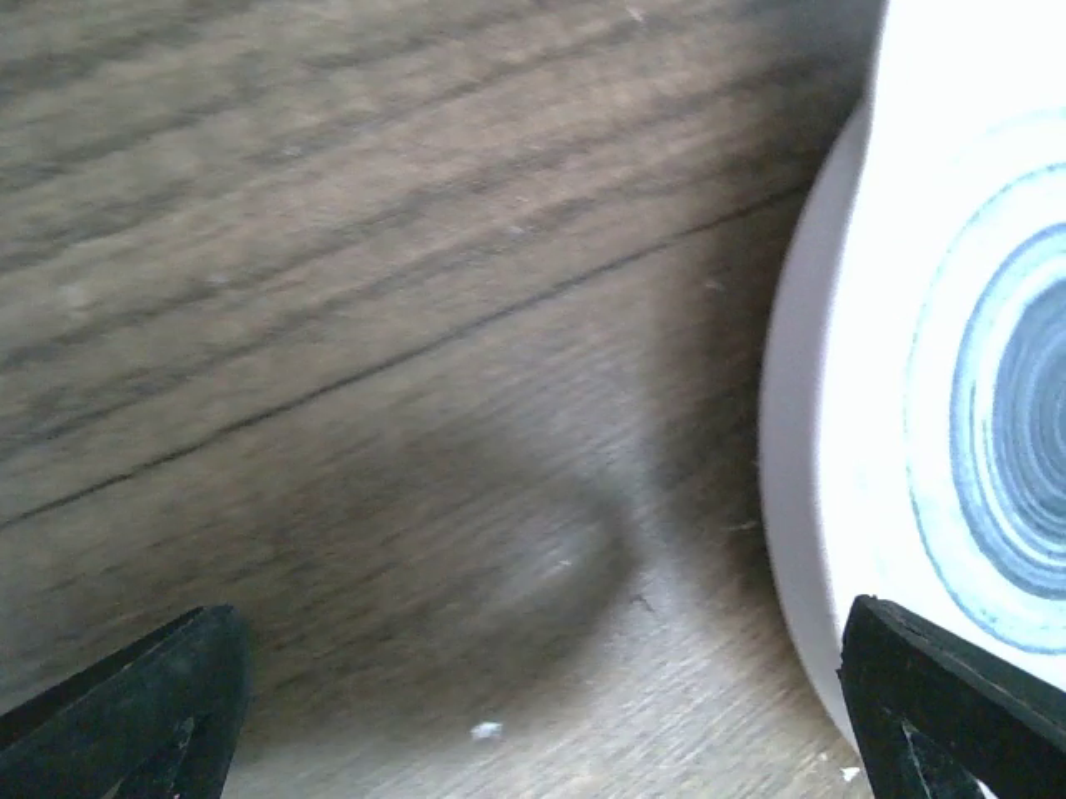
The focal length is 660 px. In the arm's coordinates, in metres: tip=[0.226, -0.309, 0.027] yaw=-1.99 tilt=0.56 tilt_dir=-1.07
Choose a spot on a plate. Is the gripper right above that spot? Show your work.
Plate: pixel (933, 416)
Where the gripper would land: (505, 606)
Gap right in the picture: about 0.090 m
Gap up in the picture: about 0.031 m
Picture right, in the arm's axes = (cos(yaw), sin(yaw)) = (cos(-1.99), sin(-1.99)) = (-0.407, -0.913)
Picture up, in the arm's axes = (-sin(yaw), cos(yaw)) = (0.913, -0.407)
Move = gap right * picture right + gap up * picture up = 0.090 * (-0.407, -0.913) + 0.031 * (0.913, -0.407) = (-0.008, -0.095) m
Goal = tip + move = (0.226, -0.309) + (-0.008, -0.095) = (0.218, -0.404) m
Distance to move = sqrt((-0.008)^2 + (-0.095)^2) = 0.095 m
Lined up (within 0.02 m)? 0.095 >= 0.02, so no
